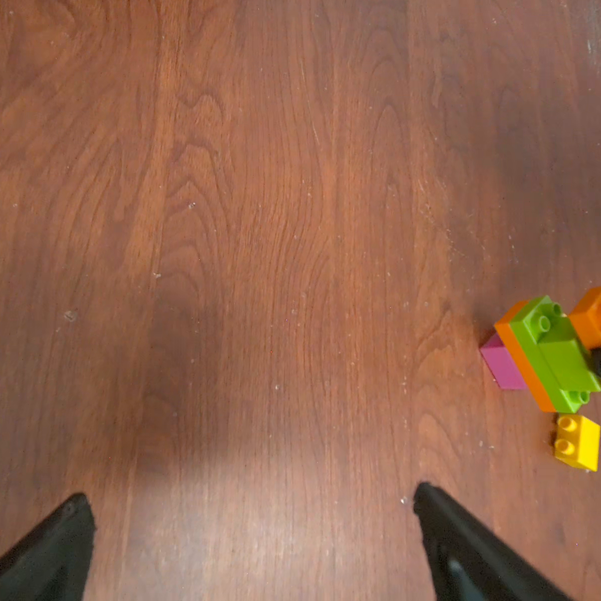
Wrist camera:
Say whether the arm needs to shift left or right to align with the lime green brick at (550,354). Right
How far laterally do the gripper fingers have to travel to be aligned with the loose yellow brick at (576,442) (metres)? 0.228m to the right
How much farther forward along the gripper's pointing direction is the lime green brick at (550,354) than the fingertips (metres)? 0.117m
